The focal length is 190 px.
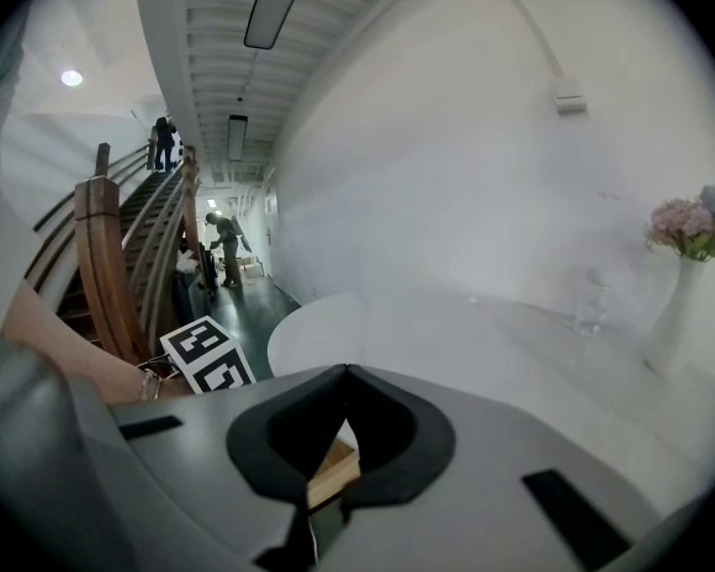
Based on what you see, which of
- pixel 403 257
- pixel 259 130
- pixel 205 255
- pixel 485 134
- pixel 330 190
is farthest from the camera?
pixel 205 255

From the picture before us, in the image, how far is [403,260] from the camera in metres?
0.812

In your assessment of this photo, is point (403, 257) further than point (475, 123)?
Yes

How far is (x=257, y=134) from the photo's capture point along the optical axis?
210.0cm

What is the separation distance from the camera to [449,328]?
0.383 meters

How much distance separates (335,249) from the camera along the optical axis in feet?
4.301

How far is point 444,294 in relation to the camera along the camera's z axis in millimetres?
578

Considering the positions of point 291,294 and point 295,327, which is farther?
point 291,294

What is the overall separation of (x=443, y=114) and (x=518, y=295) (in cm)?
66.6

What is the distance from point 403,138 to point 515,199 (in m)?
0.525

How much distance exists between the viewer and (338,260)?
1.312 metres

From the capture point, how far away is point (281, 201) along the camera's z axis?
7.692 feet

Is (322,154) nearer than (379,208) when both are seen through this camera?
No

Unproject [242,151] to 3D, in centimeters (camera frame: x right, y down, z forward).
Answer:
(-166.6, -193.7, 202.0)

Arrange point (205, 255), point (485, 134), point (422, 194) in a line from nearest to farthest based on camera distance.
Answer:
1. point (485, 134)
2. point (422, 194)
3. point (205, 255)

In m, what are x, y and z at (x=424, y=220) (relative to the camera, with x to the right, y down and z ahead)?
(0.265, -0.257, 0.679)

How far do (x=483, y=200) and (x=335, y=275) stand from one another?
107.9 cm

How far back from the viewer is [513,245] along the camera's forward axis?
43.4cm

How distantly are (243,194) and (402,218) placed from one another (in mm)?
4654

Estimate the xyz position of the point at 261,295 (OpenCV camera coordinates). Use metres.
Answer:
(-1.654, 0.172, 2.996)

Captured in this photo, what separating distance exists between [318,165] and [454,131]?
113.7 centimetres

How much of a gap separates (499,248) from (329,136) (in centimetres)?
130.7

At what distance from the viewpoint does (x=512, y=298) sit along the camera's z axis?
459mm
